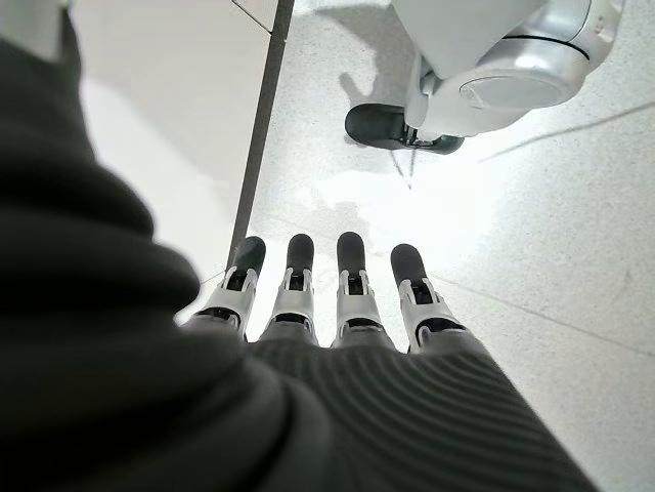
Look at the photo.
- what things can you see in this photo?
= i can see a robot hand with black-tipped fingers, a dark ribbed covering, a white and grey robot part with a black tip, and a pale floor with a dark strip.
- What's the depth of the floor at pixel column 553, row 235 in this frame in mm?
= 469
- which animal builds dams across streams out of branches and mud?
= beavers build dams out of branches and mud.
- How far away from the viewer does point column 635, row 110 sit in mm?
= 404
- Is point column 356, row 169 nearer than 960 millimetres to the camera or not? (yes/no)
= yes
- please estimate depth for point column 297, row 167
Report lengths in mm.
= 573
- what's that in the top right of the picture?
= it's a white and silvery robot part, with a black rounded piece at its end.
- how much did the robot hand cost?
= i can't tell what it cost from a photo.
